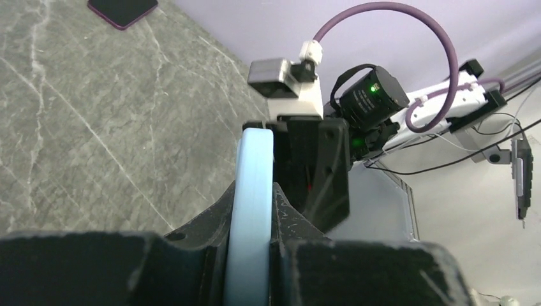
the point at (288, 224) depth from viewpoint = 8.8 centimeters
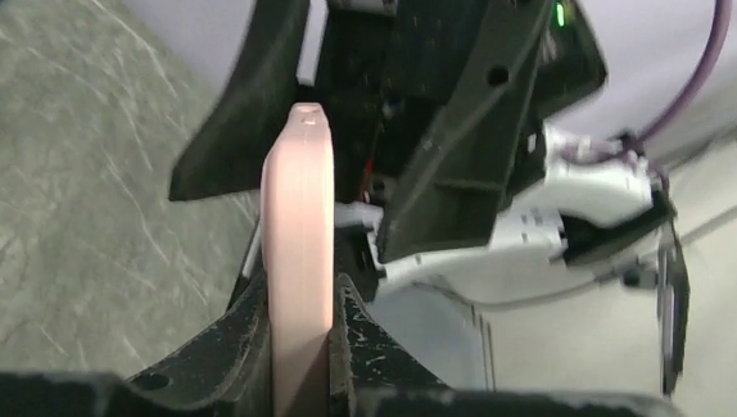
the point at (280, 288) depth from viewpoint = 10.0 centimeters
